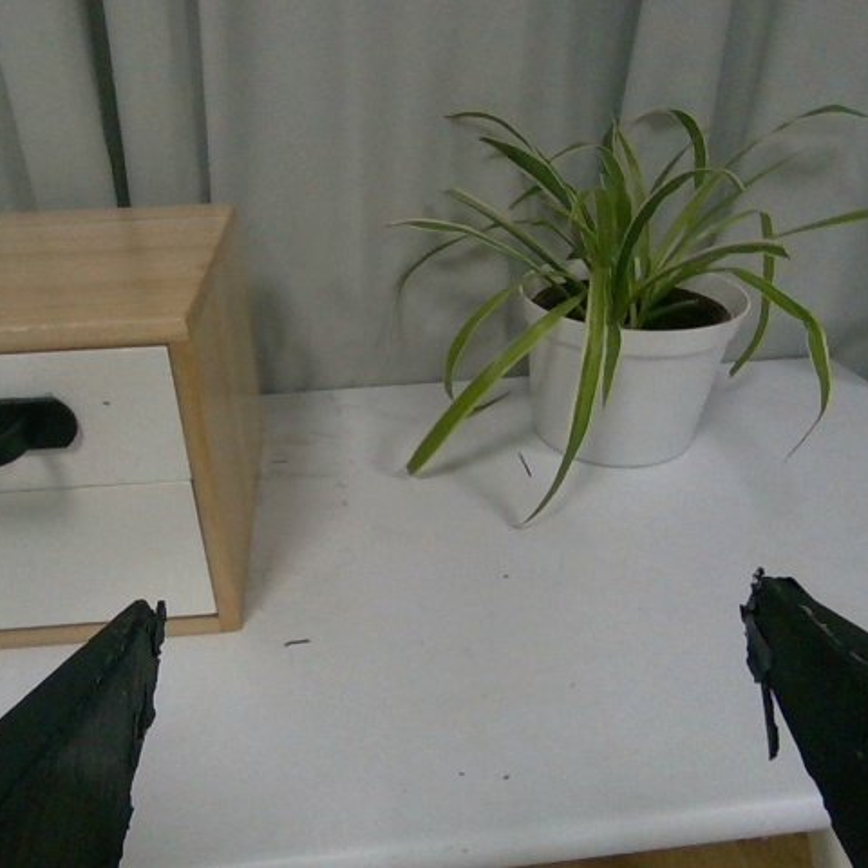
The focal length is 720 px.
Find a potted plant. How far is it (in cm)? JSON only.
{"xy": [622, 257], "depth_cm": 54.7}
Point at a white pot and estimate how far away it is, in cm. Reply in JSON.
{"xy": [666, 369], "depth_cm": 54.9}
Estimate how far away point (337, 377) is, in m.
0.727
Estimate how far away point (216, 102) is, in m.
0.566
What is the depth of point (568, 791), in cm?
36.0
